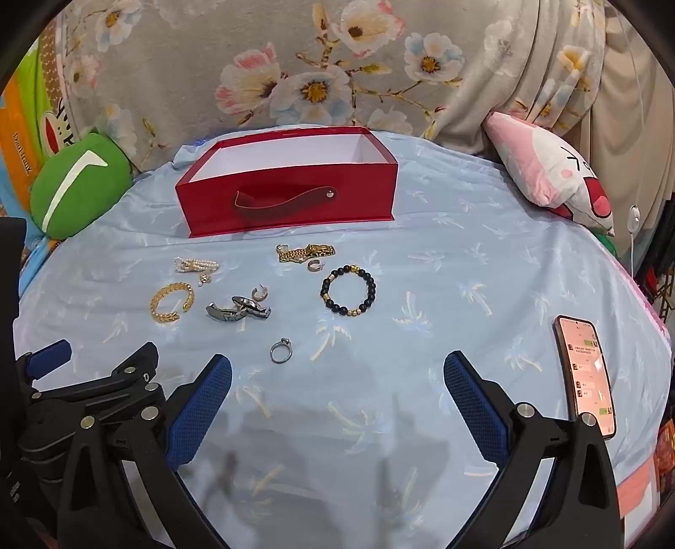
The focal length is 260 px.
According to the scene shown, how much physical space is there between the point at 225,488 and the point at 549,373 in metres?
0.318

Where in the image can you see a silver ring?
(281, 351)

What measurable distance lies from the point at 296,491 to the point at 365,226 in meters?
0.337

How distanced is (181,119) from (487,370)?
83.6cm

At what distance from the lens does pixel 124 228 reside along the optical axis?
0.410 m

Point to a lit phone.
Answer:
[584,372]

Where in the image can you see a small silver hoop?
[315, 265]

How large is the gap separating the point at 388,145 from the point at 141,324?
62.2 cm

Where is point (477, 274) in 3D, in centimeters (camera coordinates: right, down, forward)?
(17.8, -1.3, 30.4)

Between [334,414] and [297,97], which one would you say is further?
[297,97]

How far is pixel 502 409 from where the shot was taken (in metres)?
0.066

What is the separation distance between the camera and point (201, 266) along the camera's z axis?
0.306 meters

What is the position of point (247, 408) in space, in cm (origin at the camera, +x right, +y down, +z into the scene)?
(-7.5, 10.2, 19.0)

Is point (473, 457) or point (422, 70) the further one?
point (422, 70)

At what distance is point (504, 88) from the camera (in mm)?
458

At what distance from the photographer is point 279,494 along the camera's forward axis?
0.140 metres

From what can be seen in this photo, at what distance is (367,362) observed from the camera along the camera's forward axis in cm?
22.3

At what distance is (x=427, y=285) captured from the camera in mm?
290

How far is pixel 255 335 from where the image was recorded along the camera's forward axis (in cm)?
24.2

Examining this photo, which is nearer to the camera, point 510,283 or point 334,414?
point 334,414
